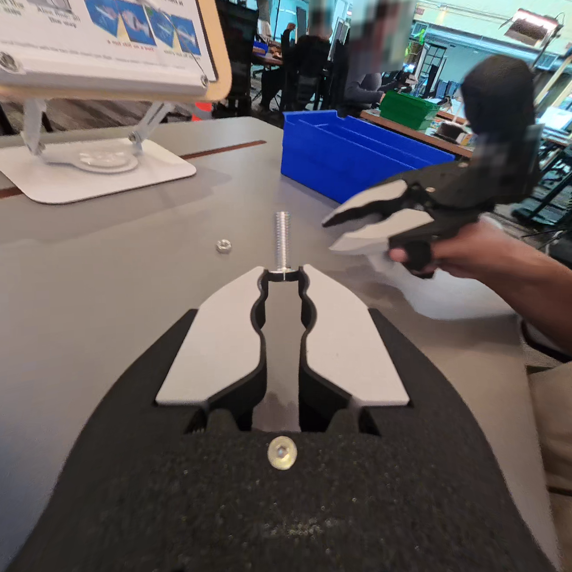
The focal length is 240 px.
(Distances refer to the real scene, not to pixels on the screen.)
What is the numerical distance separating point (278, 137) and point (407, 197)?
1.781 ft

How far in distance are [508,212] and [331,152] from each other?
3.822 metres

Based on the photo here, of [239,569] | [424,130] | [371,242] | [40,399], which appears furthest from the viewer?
[424,130]

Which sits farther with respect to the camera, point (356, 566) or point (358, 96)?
point (358, 96)

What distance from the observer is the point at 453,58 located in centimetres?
438.2

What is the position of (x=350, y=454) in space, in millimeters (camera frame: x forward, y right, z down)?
(49, 13, 34)

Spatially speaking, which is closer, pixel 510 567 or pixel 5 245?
pixel 510 567

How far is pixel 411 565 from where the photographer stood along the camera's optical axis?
36mm

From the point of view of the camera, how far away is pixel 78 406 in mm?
156

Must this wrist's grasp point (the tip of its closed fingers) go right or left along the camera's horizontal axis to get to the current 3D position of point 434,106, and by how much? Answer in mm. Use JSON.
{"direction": "right", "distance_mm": 855}

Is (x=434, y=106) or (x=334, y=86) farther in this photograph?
(x=334, y=86)

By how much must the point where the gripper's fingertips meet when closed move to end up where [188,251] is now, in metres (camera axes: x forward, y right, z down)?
(0.133, -0.112, -0.030)

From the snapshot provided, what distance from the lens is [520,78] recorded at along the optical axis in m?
0.147

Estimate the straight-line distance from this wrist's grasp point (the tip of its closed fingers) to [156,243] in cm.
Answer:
20.1

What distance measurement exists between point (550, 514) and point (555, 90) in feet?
23.854

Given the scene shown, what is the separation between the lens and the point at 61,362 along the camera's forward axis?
0.170 m

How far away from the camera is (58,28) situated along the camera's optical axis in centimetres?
21.6

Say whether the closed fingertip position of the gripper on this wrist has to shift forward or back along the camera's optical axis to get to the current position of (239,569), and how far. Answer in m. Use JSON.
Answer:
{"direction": "back", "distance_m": 0.107}

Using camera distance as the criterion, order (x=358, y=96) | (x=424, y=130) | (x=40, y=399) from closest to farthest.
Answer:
(x=40, y=399)
(x=424, y=130)
(x=358, y=96)

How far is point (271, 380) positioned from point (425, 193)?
22.2 centimetres

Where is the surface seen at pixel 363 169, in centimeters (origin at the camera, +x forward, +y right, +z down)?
(39.0, 12.6, -18.9)

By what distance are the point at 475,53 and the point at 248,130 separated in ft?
20.831

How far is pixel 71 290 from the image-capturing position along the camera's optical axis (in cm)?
21.1

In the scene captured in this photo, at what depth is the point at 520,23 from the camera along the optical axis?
1.654m

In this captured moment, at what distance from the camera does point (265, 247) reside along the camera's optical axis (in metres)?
0.313

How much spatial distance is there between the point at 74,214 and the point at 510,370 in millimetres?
515

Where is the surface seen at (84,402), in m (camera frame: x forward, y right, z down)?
(0.157, -0.132, 0.076)
